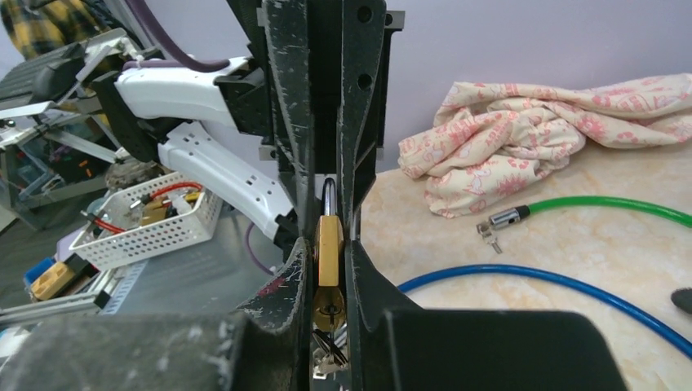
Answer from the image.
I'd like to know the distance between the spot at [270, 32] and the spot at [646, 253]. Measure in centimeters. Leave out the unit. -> 50.4
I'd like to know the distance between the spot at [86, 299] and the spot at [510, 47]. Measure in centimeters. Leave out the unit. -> 92.0
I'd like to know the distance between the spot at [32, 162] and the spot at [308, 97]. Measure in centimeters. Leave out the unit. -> 379.7
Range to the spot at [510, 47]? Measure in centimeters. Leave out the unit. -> 62.5
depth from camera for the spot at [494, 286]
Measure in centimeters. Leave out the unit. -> 46.2
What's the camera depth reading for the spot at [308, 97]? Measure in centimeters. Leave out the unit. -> 17.0
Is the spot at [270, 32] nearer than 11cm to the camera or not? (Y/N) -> N
